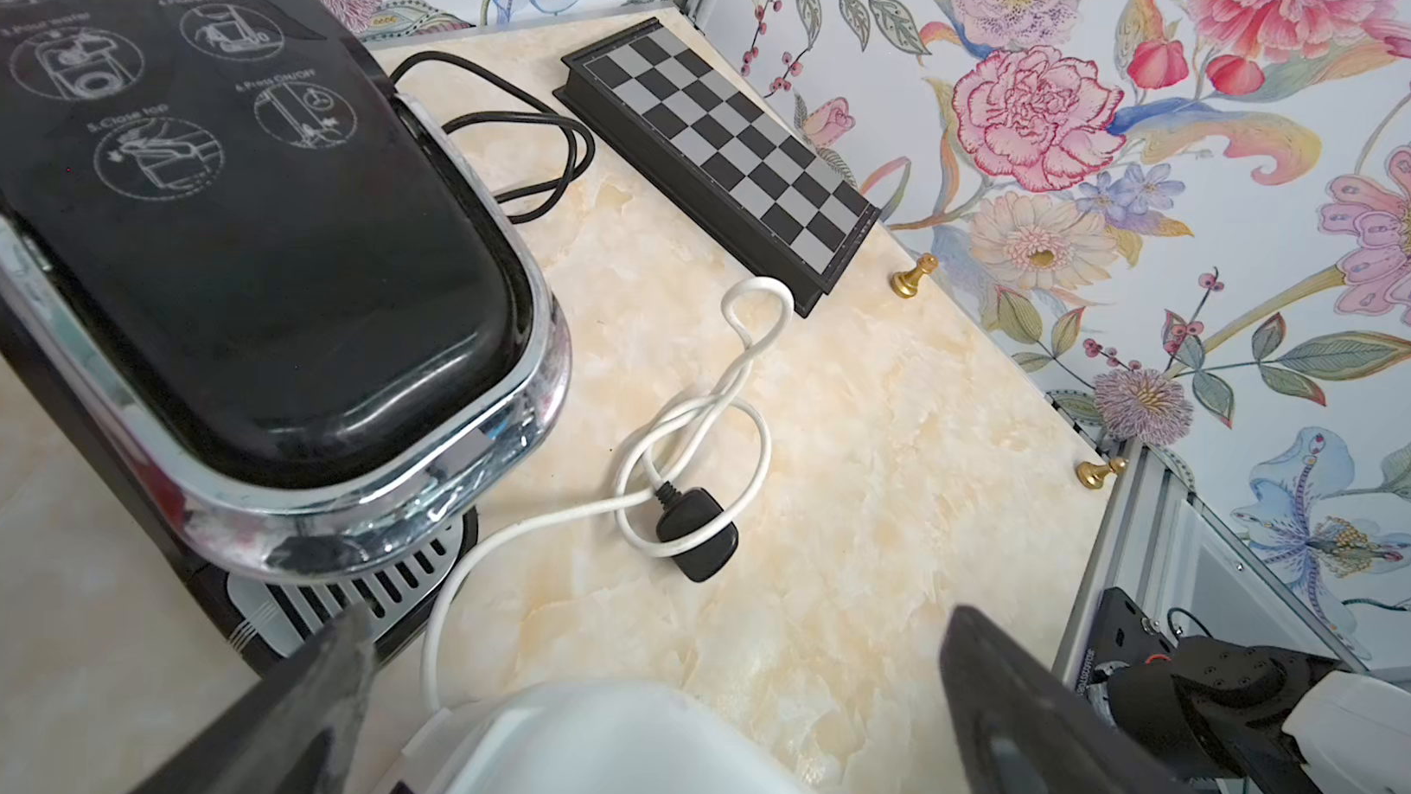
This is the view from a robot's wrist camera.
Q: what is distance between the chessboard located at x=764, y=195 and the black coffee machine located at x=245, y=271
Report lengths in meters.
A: ~0.471 meters
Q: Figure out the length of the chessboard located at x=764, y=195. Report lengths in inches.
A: ~12.4 inches
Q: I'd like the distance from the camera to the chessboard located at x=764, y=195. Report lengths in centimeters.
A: ~54.5 centimeters
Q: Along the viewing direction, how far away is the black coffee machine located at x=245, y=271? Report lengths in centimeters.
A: ~12.2 centimeters
